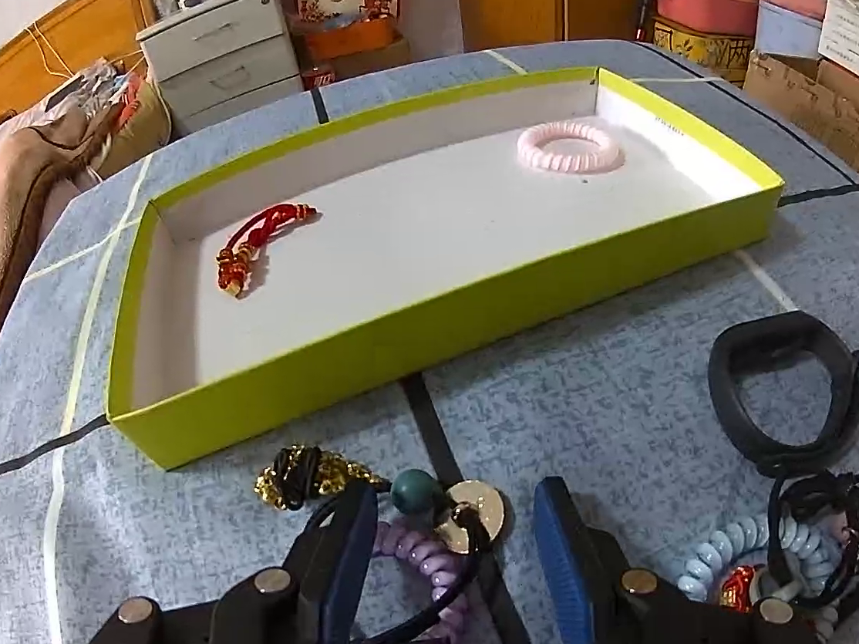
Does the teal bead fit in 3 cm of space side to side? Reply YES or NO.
YES
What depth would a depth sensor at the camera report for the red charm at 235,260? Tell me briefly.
The camera is separated from the red charm at 235,260 by 19.2 cm.
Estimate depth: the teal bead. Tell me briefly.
Measured from the camera, the teal bead is 12.7 cm away.
